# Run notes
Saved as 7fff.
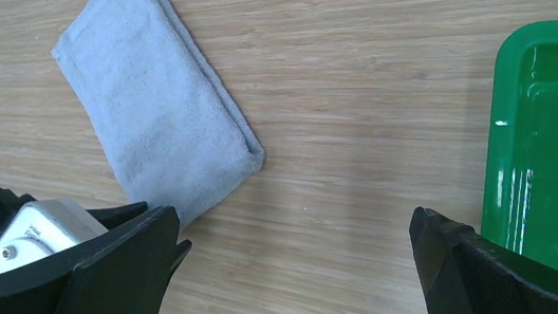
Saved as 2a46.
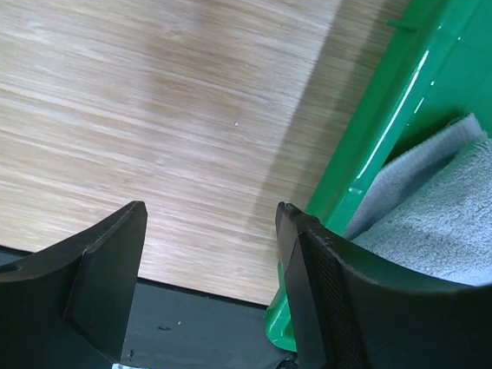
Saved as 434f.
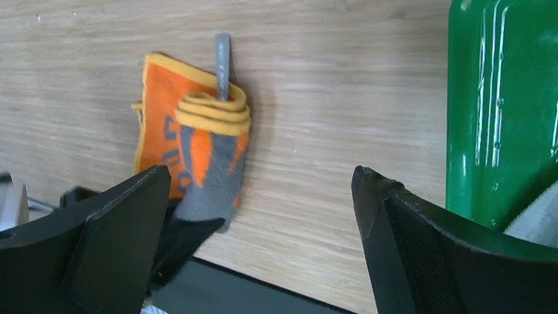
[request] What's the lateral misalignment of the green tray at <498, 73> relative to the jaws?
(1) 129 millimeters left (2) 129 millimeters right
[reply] (2) 129 millimeters right
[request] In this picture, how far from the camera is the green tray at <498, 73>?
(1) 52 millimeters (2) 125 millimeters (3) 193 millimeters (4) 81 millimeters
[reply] (3) 193 millimeters
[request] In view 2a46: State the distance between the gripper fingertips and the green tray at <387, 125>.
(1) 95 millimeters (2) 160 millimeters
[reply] (1) 95 millimeters
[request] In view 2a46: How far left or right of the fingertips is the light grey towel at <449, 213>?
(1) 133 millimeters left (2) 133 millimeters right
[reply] (2) 133 millimeters right
